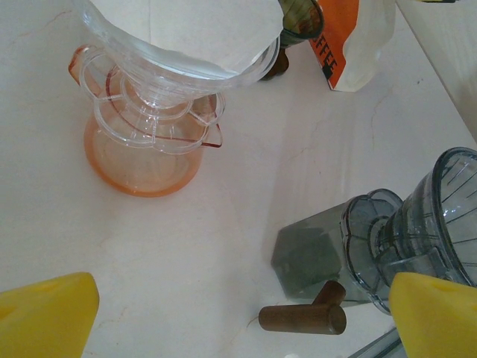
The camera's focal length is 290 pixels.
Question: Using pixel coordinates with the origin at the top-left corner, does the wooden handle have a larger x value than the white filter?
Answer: yes

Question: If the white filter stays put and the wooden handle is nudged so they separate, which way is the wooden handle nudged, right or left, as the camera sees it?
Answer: right

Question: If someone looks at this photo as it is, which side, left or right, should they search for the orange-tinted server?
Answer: left

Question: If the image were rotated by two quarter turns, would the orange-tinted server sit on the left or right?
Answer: right

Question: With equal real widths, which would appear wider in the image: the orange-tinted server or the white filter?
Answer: the white filter

